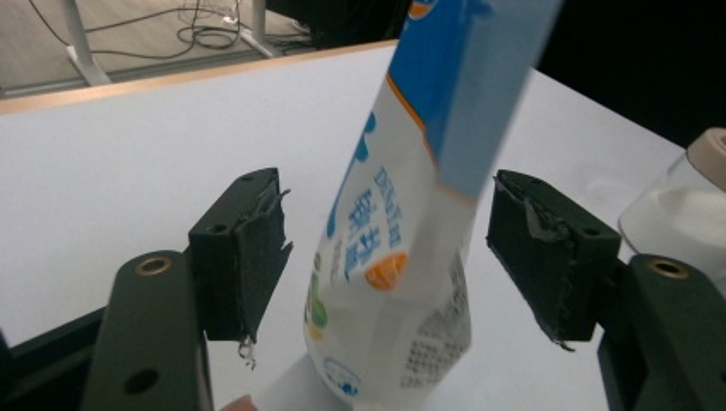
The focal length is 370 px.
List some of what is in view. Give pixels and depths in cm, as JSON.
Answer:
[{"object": "jar", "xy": [684, 194], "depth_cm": 26.4}, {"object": "pouch", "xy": [403, 257], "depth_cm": 9.4}]

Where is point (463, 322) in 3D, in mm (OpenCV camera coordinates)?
(32, 37, 114)

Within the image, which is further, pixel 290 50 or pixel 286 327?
pixel 290 50

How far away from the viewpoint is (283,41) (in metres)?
1.94

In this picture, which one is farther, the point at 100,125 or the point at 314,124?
the point at 314,124

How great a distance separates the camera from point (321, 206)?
0.25 meters

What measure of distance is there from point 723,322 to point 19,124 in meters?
0.35

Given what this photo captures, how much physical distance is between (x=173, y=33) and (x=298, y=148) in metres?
1.89

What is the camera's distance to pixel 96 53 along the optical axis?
150.2cm

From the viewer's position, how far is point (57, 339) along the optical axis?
0.204ft

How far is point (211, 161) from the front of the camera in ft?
0.86

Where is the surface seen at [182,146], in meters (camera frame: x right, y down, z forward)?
(-0.129, -0.042, 0.267)

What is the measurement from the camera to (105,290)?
180 mm

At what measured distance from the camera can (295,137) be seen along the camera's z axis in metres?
0.30

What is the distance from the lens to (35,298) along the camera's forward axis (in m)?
0.17

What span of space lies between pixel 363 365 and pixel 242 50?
1.97 metres

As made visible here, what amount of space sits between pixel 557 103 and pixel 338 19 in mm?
1564

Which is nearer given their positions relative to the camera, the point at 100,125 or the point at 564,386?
the point at 564,386
